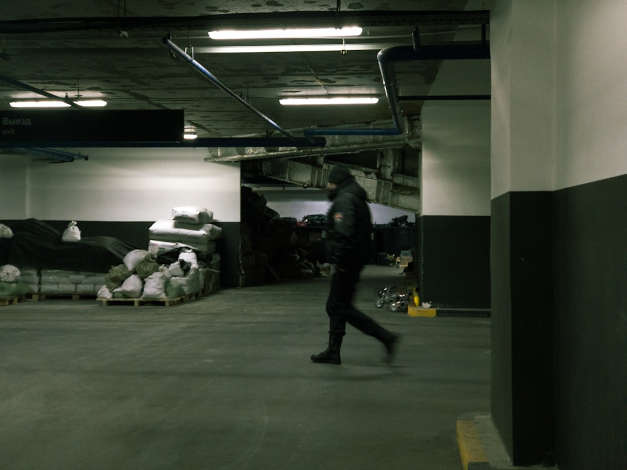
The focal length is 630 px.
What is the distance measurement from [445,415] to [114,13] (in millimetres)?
5024

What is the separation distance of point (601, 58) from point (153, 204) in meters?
13.2

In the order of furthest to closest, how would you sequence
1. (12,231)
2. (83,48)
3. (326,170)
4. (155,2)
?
(326,170)
(12,231)
(83,48)
(155,2)

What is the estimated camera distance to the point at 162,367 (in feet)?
18.8

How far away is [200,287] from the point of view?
1224cm

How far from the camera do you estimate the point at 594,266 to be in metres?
2.34

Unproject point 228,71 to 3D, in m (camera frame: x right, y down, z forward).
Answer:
(-1.19, -2.28, 8.79)

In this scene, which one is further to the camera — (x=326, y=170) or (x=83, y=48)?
(x=326, y=170)

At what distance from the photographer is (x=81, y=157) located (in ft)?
47.4

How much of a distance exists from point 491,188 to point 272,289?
11.0 metres

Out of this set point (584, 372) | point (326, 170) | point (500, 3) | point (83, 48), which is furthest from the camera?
point (326, 170)

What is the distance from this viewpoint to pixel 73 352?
6.44m

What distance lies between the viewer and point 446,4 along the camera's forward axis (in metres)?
6.24

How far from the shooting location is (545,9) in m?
2.91

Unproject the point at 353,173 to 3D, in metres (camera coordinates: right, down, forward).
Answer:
(0.86, -1.31, 13.38)

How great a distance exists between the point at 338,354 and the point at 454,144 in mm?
5125

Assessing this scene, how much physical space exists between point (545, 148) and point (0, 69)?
8.36m

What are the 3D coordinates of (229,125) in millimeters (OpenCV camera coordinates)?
(-1802, -2338, 13445)

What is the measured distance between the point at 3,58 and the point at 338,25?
466 cm

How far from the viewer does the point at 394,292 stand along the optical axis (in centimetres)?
1092

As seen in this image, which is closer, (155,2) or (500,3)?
(500,3)

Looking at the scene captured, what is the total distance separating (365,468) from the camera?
3.23m
